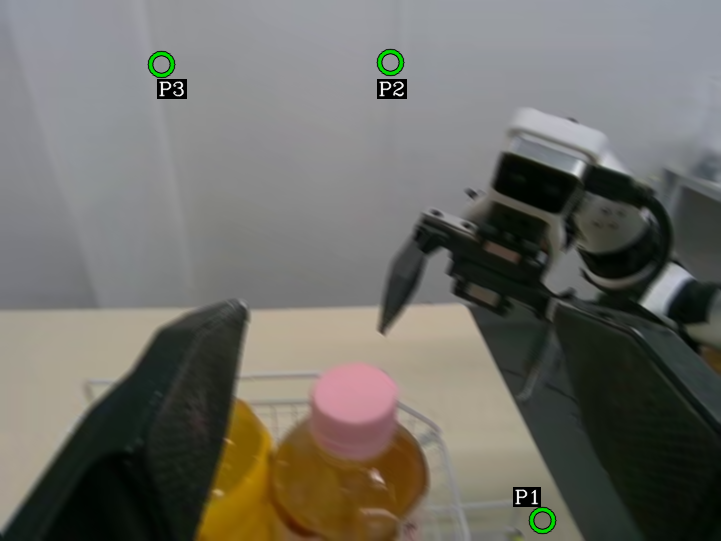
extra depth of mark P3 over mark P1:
18.5 inches
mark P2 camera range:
36.3 inches
